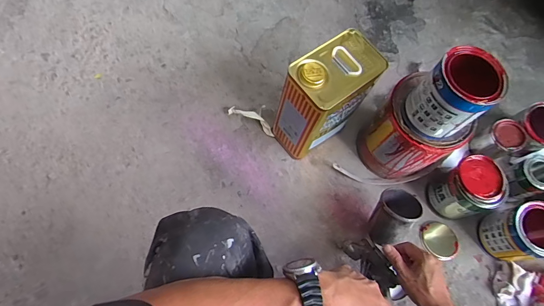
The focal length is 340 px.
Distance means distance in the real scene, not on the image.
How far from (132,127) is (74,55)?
0.874 ft

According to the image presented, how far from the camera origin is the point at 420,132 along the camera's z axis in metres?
0.597

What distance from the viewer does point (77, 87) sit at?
0.863 m

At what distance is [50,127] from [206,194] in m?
0.425

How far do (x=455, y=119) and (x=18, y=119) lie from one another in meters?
0.962

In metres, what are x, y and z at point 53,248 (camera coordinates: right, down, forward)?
(-0.479, 0.210, 0.754)

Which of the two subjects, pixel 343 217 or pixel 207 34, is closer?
pixel 343 217

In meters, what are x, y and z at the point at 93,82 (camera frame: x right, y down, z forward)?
(-0.449, -0.178, 0.866)

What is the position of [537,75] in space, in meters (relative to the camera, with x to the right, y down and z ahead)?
(0.675, -0.197, 0.873)

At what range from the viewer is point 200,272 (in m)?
0.393

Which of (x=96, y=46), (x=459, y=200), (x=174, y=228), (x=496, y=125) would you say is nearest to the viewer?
(x=174, y=228)

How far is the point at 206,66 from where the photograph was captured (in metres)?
0.866

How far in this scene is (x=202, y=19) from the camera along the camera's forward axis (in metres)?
0.917

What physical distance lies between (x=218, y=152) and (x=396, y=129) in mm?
397

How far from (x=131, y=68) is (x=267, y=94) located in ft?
1.160

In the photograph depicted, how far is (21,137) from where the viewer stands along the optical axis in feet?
2.734

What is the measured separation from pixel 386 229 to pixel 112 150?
0.633 meters

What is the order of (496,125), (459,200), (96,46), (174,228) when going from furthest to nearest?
(96,46) > (496,125) > (459,200) > (174,228)

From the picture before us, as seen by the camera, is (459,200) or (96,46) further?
(96,46)

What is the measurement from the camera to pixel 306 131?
65.1 centimetres

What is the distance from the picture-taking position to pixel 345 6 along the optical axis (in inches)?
36.88

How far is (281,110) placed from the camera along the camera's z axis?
2.266ft

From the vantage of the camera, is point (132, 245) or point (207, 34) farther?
point (207, 34)
